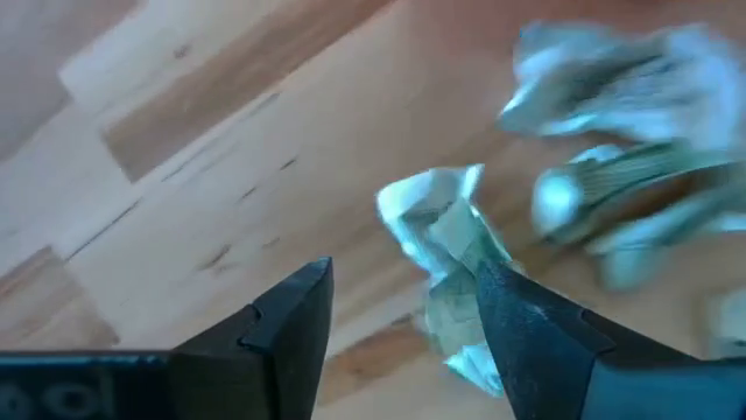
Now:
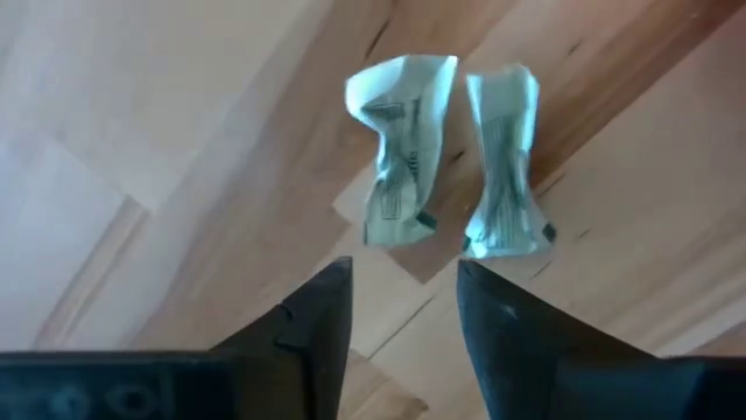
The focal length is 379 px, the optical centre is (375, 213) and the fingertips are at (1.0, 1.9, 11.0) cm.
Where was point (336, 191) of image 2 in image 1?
[63, 57]
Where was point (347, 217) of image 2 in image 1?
[70, 89]
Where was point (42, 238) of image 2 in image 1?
out of view
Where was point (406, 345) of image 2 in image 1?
[106, 253]
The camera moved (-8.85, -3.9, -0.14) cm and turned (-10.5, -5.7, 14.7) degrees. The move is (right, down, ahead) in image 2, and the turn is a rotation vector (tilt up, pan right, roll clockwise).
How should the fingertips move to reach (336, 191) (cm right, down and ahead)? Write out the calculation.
In image 1: (63, 57)
Lens distortion: small
Without the rotation = (63, 57) rotated by (10.5, 5.7, -14.7) degrees = (65, 69)
Shift in x = 65 - 336 = -271 px
Pixels from centre = 65 - 375 = -310 px
Depth = (focal length * move right - pixels from centre * move ahead) / shift = (379 * (-8.85) - (-310) * (-0.14)) / (-271) = (-3354.15 - 43.4) / (-271) = -3397.55 / (-271) = 12.5 cm
Right of the camera = (x - centre x) * depth / focal length = (336 - 375) * 12.5 / 379 = -1.3 cm
Down from the camera = (y - centre y) * depth / focal length = (191 - 213) * 12.5 / 379 = -0.7 cm
Offset = (right, down, depth) - fingertips = (-1.3, -0.7, 12.5) - (1.0, 1.9, 11.0) = (-2.3, -2.6, 1.5) cm
Would the fingertips close on that exact spot? no
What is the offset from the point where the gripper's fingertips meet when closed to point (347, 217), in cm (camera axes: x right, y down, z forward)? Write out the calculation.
In image 1: (70, 89)
Lens distortion: small
Without the rotation = (70, 89) rotated by (10.5, 5.7, -14.7) degrees = (83, 99)
Shift in x = 83 - 347 = -264 px
Pixels from centre = 83 - 375 = -292 px
Depth = (focal length * move right - pixels from centre * move ahead) / shift = (379 * (-8.85) - (-292) * (-0.14)) / (-264) = (-3354.15 - 40.88) / (-264) = -3395.03 / (-264) = 12.9 cm
Right of the camera = (x - centre x) * depth / focal length = (347 - 375) * 12.9 / 379 = -1.0 cm
Down from the camera = (y - centre y) * depth / focal length = (217 - 213) * 12.9 / 379 = 0.1 cm
Offset = (right, down, depth) - fingertips = (-1.0, 0.1, 12.9) - (1.0, 1.9, 11.0) = (-2.0, -1.8, 1.9) cm
Would the fingertips close on that exact spot? no
